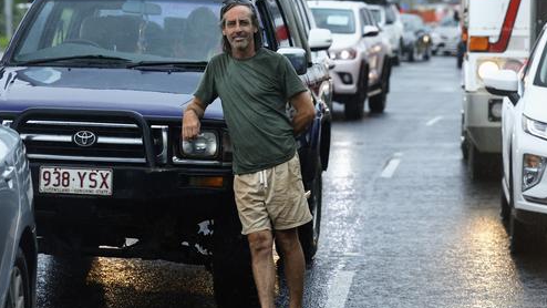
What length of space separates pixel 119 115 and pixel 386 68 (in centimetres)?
2004

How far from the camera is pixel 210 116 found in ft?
26.7

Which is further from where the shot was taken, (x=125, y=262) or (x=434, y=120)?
(x=434, y=120)

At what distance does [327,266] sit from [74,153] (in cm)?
261

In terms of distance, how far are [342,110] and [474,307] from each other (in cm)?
1835

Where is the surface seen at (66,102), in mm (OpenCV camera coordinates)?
(-1085, -271, 8279)

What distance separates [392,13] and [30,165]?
4000cm

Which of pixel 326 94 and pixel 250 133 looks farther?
pixel 326 94

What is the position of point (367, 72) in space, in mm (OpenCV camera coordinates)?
(1507, -1311, 25351)

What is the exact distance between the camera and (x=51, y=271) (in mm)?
9843

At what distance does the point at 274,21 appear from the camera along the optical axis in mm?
10109

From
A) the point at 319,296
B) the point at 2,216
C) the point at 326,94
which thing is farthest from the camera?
the point at 326,94

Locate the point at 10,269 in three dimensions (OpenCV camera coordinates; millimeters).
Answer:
(-993, 437, 5947)

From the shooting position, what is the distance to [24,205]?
21.0 ft

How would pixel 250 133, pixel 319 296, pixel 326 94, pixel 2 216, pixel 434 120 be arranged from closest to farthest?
pixel 2 216 → pixel 250 133 → pixel 319 296 → pixel 326 94 → pixel 434 120

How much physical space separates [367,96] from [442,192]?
1138 centimetres

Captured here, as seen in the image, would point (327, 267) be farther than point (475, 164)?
No

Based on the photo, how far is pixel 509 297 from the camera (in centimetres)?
914

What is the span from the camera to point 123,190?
8.04 meters

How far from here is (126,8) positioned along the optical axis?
956 centimetres

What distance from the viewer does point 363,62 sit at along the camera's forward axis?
25.1 meters

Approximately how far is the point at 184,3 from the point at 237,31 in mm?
1949

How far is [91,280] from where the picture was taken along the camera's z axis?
956 cm
